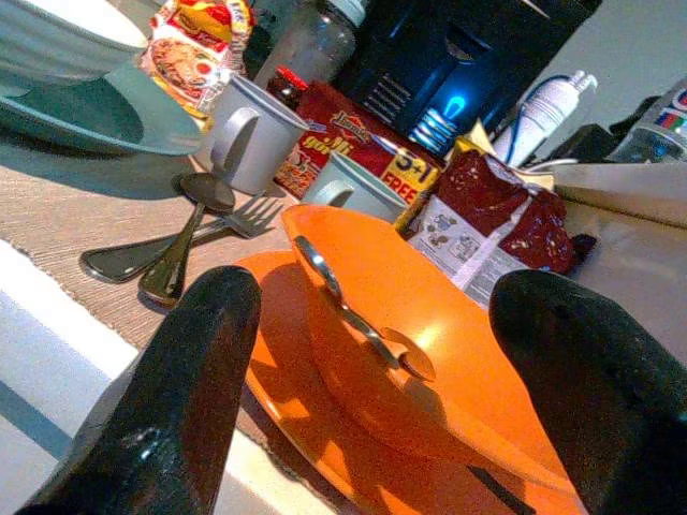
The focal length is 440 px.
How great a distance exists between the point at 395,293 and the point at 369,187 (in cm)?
9.1

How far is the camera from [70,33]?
20.5 centimetres

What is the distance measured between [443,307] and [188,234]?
0.169 metres

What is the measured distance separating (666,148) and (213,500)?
0.759 m

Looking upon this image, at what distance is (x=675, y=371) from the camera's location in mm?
62

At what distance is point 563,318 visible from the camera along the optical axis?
7.7cm

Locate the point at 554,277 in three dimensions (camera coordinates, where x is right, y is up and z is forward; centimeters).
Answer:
(4.3, -0.5, 8.7)

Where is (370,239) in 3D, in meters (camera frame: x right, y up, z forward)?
(0.019, 0.009, 0.286)

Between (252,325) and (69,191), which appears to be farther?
(69,191)

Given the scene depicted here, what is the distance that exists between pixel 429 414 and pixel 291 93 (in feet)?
1.550

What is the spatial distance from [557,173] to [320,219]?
49.5 centimetres

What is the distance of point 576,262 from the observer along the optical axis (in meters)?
0.440

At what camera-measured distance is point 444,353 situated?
0.906ft

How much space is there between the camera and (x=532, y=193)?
43.4cm

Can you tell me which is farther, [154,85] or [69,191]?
[154,85]

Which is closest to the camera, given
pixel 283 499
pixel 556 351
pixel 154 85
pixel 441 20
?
pixel 556 351

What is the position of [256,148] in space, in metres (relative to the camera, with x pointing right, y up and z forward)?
(-0.072, 0.088, 0.362)

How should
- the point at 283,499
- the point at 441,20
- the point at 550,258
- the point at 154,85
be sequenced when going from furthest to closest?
the point at 441,20 → the point at 550,258 → the point at 154,85 → the point at 283,499

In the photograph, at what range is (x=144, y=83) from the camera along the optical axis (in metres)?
0.348

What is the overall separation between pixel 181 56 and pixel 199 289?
48.0 cm

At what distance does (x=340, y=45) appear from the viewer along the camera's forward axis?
1.887ft

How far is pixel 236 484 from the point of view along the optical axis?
0.140 meters

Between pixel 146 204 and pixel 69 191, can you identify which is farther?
pixel 146 204
